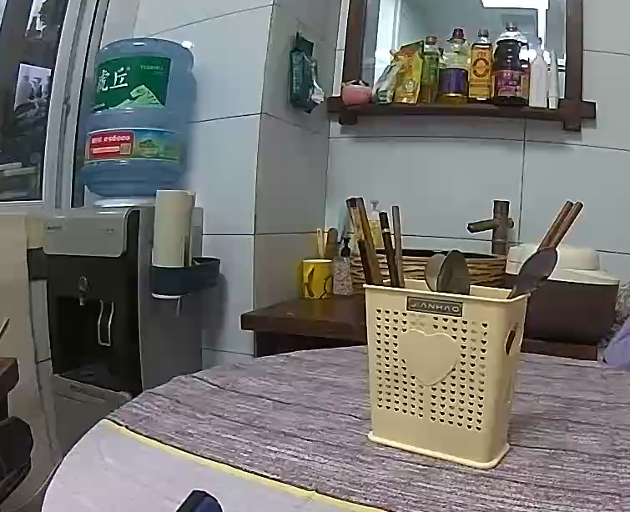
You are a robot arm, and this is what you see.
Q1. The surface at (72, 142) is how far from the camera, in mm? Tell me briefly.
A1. The range from the camera to the surface at (72, 142) is 1299 millimetres.

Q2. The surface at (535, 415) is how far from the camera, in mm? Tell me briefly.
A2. The range from the camera to the surface at (535, 415) is 522 millimetres.

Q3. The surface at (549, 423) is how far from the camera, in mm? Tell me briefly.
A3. The range from the camera to the surface at (549, 423) is 495 millimetres.

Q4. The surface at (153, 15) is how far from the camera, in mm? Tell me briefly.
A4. The range from the camera to the surface at (153, 15) is 1385 millimetres.

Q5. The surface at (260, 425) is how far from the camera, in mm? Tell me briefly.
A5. The range from the camera to the surface at (260, 425) is 521 millimetres.

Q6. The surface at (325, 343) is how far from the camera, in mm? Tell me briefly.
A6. The range from the camera to the surface at (325, 343) is 1153 millimetres.

